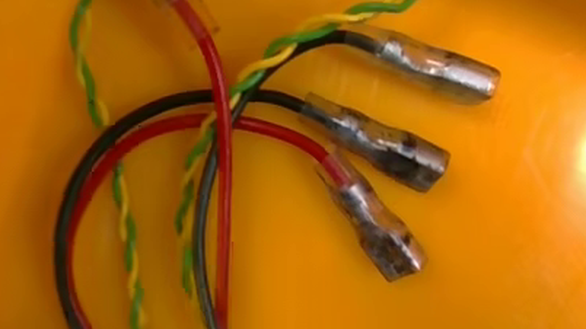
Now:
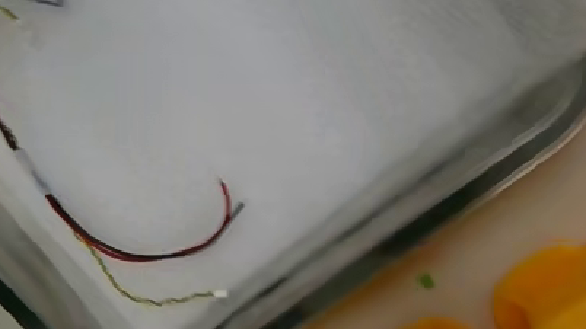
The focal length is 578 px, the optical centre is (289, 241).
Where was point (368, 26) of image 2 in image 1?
out of view
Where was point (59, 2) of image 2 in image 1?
out of view
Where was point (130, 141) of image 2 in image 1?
out of view
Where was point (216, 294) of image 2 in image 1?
out of view
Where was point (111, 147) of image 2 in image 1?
out of view
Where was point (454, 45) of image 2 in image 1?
out of view
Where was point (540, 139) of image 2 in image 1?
out of view
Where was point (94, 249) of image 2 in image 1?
out of view
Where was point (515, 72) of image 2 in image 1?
out of view
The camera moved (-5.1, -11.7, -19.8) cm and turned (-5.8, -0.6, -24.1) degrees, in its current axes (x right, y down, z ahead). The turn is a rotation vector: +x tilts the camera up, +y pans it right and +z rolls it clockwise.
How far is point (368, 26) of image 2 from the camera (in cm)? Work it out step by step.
Same point in image 1: out of view, so can't triangulate
Depth ≈ 22.0 cm
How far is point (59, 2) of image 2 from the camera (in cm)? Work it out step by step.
Same point in image 1: out of view, so can't triangulate
Depth ≈ 23.4 cm
